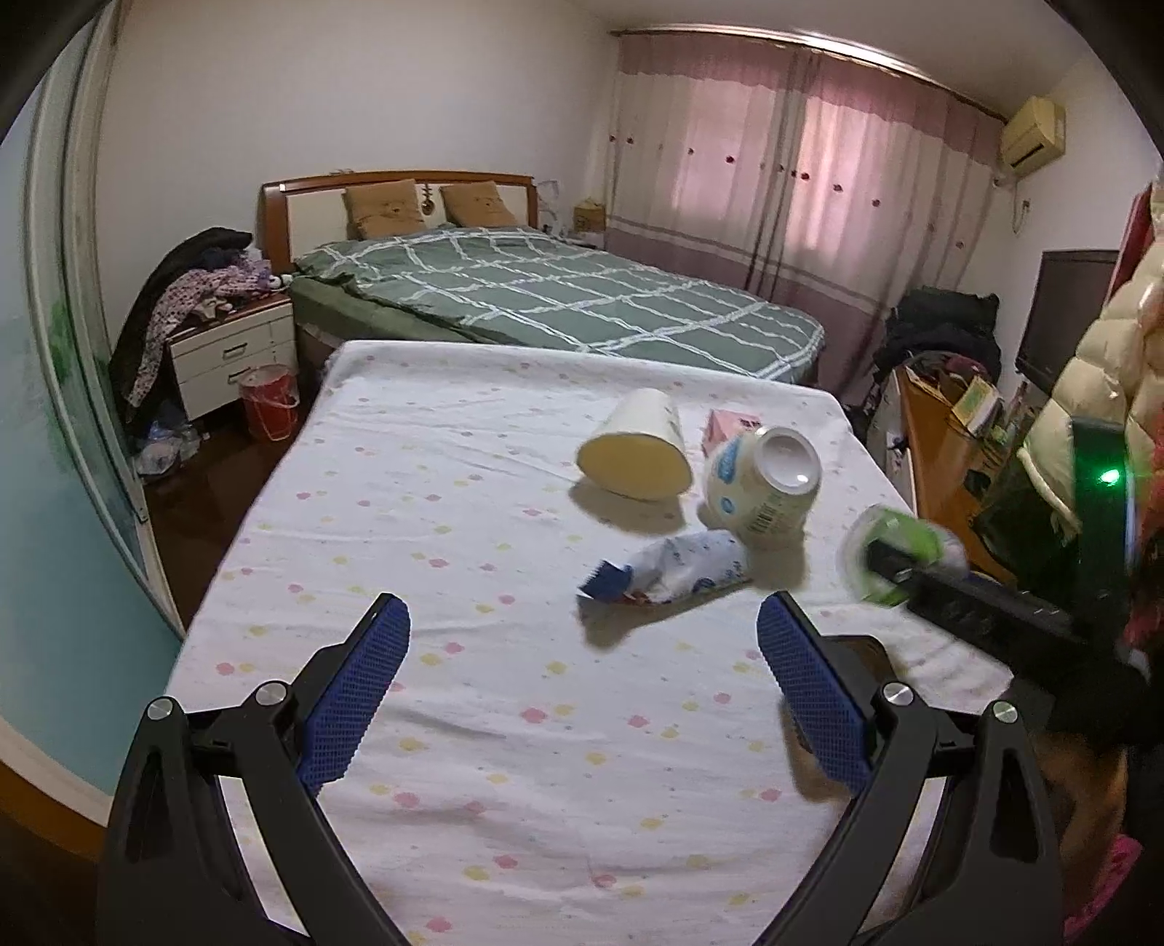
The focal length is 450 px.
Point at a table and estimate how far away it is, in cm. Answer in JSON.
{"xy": [437, 728], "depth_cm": 18.0}
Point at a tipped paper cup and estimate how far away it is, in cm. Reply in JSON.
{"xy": [636, 455], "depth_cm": 31.9}
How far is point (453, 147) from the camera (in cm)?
212.6
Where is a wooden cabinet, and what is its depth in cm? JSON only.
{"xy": [938, 444], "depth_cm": 105.5}
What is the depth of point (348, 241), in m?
1.778
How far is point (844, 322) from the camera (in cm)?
243.6
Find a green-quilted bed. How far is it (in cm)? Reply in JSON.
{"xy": [568, 297], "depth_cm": 153.0}
